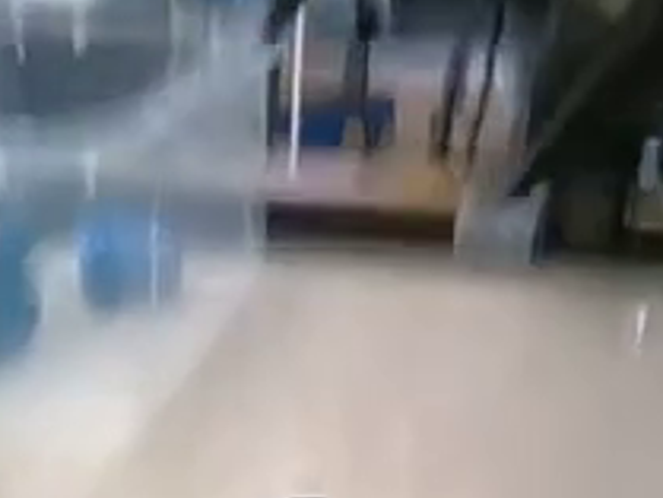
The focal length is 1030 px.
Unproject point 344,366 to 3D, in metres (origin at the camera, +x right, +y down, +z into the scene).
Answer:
(0.007, 0.062, 0.540)

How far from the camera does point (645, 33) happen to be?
0.960 ft

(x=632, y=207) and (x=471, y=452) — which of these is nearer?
(x=471, y=452)

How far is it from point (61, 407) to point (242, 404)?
87 mm

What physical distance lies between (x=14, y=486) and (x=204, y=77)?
0.202m

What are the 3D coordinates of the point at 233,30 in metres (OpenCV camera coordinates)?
(-0.053, -0.120, 0.598)

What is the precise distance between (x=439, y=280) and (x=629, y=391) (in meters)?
0.161

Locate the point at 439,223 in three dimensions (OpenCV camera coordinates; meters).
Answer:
(0.073, -0.016, 0.689)

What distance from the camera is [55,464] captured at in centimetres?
46.8

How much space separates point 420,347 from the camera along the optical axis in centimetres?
55.5

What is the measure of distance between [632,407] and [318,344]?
0.173 meters

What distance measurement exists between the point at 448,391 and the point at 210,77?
0.189m

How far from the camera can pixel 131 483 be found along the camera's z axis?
0.452 metres

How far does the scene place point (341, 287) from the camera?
0.627 meters

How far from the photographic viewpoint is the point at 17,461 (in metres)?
0.472

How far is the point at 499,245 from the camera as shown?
0.641 meters

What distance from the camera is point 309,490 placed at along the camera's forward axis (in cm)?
44.3

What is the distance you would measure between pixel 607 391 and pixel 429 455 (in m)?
0.106

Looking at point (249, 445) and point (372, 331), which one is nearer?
point (249, 445)

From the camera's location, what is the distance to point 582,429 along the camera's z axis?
476 millimetres
